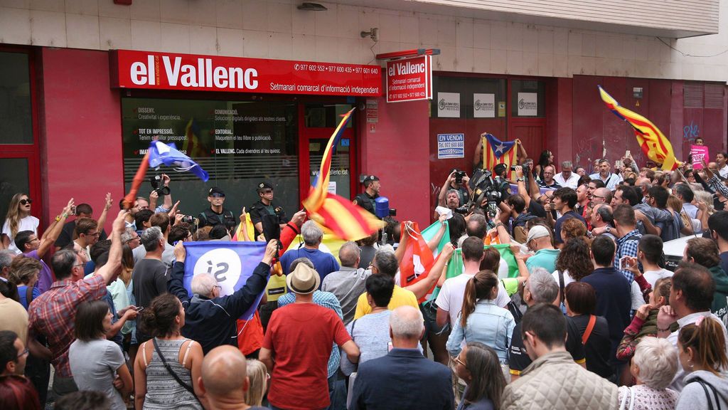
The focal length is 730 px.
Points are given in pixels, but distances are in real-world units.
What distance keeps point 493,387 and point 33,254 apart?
5.42 metres

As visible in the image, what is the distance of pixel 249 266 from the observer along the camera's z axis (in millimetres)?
6508

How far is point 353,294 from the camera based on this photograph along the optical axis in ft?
21.1

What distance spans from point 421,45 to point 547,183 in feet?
12.3

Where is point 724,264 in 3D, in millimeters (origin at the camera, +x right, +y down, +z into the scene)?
(3225, 532, 6496)

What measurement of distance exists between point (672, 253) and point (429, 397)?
14.0 feet

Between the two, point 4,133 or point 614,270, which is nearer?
point 614,270

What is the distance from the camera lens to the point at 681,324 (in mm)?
4863

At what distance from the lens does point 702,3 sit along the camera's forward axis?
723 inches

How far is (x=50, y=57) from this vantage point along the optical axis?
1048cm

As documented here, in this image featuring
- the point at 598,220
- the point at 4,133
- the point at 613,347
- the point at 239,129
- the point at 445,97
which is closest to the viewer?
the point at 613,347

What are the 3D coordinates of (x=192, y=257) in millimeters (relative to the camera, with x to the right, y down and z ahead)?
(-1506, 458, 6363)

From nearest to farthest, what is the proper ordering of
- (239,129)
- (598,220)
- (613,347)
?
1. (613,347)
2. (598,220)
3. (239,129)

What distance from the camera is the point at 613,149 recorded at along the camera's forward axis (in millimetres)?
18672

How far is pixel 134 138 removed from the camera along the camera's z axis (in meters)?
11.6

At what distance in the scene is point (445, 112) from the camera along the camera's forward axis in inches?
620

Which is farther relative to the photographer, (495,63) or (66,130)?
(495,63)

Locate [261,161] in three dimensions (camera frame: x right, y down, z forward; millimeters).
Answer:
(-1848, -774, 13047)

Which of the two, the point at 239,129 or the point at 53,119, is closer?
the point at 53,119

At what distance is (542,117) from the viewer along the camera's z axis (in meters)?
17.7

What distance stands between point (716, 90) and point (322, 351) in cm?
1993

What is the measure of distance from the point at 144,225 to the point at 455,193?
15.9ft

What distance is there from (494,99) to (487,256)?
1056 centimetres
